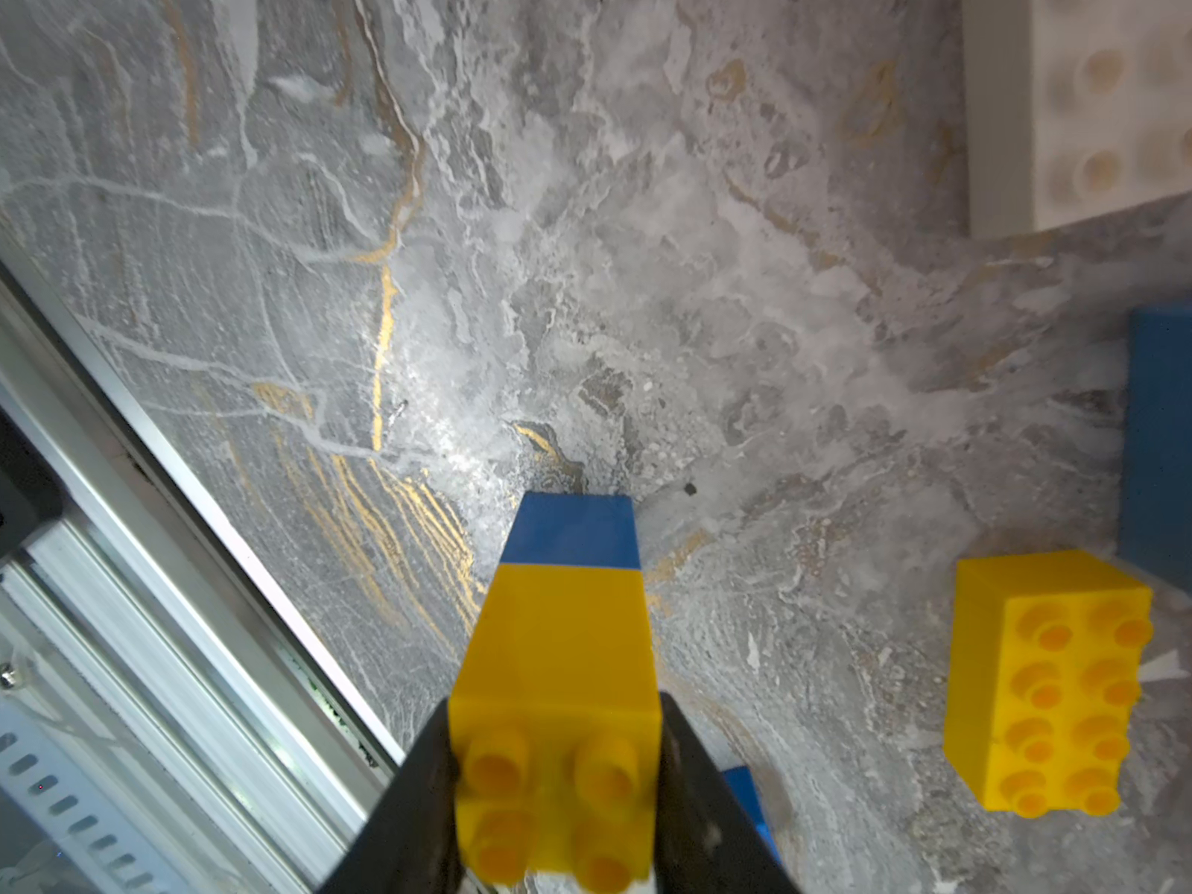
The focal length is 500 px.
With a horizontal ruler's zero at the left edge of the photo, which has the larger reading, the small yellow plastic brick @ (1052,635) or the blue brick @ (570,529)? the small yellow plastic brick
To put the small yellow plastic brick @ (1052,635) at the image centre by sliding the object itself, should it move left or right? left
